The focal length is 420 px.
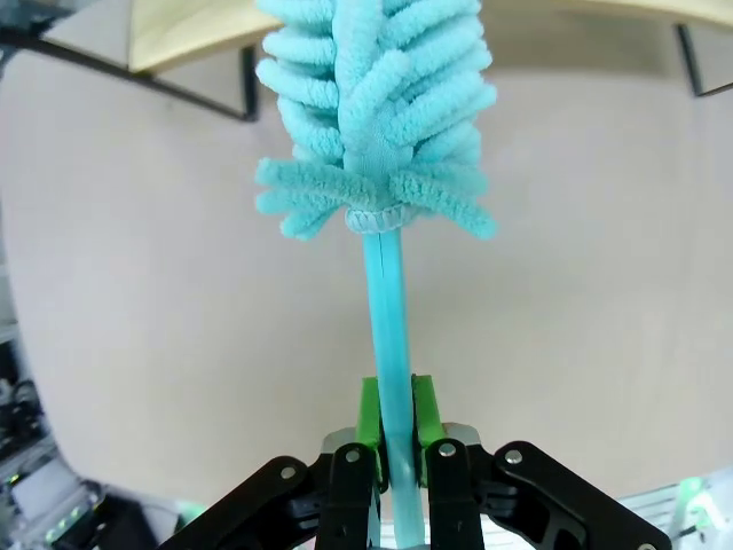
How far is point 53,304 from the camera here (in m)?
0.396

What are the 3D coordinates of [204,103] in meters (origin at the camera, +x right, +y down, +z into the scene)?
(-0.110, -0.118, 0.243)

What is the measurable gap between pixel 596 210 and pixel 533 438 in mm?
208

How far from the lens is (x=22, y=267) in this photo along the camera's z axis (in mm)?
397

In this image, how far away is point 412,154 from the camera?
0.358 ft

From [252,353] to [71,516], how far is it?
2023mm

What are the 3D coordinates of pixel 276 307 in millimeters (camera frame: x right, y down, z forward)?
(-81, 22, 353)

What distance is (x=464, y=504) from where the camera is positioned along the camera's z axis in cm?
8.1

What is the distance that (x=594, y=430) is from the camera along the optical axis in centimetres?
33.2

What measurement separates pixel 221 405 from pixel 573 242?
13.96 inches

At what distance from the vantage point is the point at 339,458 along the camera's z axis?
102 millimetres

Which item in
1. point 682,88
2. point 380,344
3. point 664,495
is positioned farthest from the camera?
point 664,495

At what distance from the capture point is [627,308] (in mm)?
309

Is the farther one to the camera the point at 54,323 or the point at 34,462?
the point at 34,462

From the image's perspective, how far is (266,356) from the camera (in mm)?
364

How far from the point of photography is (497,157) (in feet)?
0.998

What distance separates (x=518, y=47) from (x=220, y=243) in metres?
0.303

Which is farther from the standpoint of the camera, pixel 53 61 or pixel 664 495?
pixel 664 495

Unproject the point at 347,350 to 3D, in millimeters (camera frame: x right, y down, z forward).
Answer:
(-19, 58, 351)

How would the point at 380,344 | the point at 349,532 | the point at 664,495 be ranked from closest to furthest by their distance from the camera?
the point at 349,532 → the point at 380,344 → the point at 664,495

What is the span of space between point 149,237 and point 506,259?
32.3cm

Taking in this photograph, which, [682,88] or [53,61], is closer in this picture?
[682,88]

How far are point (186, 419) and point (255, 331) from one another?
0.465ft
